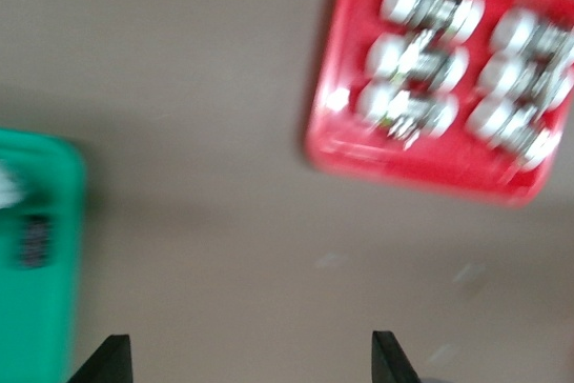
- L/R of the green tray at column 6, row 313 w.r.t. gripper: left
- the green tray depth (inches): 17.4
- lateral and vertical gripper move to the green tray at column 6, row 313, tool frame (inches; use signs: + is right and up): [-11.4, -3.9]
